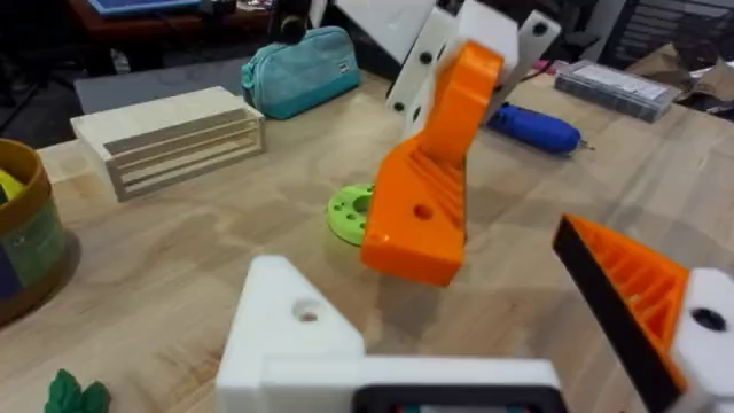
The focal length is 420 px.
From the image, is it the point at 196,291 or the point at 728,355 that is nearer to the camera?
the point at 728,355

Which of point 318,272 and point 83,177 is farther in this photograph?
point 83,177

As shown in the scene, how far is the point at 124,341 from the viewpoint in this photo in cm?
31.5

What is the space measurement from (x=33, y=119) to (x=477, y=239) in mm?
2533

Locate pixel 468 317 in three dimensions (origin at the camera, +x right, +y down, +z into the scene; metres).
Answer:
(0.090, 0.092, 0.361)

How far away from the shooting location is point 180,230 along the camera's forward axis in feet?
1.37

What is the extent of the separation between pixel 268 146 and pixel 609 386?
1.488ft

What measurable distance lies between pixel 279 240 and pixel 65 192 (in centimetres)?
24.3

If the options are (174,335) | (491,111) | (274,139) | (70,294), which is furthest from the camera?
(274,139)

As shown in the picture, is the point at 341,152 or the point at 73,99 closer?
the point at 341,152

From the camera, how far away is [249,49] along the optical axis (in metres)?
1.55

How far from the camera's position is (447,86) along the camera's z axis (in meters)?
0.19

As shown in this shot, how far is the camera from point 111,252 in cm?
38.4

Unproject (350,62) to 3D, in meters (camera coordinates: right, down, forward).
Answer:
(-0.023, -0.255, 0.718)

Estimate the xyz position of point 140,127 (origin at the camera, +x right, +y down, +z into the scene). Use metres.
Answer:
(-0.249, -0.092, 0.466)

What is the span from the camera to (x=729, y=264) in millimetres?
448

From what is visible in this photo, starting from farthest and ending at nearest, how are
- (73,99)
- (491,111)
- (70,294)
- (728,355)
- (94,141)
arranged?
(73,99), (94,141), (70,294), (491,111), (728,355)

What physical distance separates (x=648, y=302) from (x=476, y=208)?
0.37 meters

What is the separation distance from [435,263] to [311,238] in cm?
27.7

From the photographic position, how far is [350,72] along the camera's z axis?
71.7 centimetres

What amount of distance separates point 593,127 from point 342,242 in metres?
0.52

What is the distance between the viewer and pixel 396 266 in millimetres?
162

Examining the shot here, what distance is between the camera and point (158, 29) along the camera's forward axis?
50.07 inches
